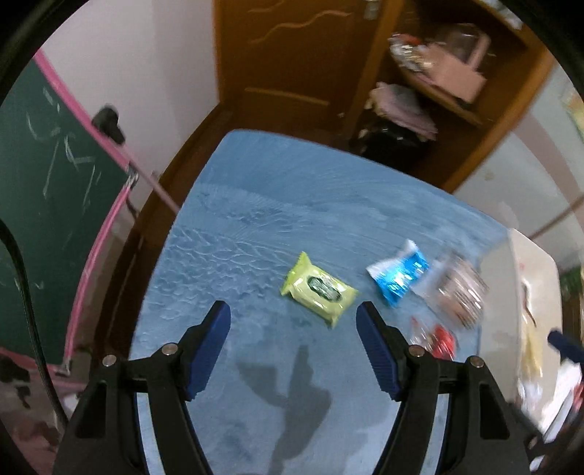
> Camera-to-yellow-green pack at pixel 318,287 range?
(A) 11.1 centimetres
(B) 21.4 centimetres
(B) 21.4 centimetres
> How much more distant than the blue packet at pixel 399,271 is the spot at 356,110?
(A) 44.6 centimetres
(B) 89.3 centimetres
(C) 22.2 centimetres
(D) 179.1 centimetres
(B) 89.3 centimetres
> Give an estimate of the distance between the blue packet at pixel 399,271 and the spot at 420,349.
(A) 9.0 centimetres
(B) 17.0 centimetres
(B) 17.0 centimetres
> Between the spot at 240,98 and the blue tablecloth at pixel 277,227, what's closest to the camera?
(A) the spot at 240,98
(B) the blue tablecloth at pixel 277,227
(B) the blue tablecloth at pixel 277,227
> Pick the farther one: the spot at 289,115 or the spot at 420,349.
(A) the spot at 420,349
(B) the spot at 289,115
(B) the spot at 289,115
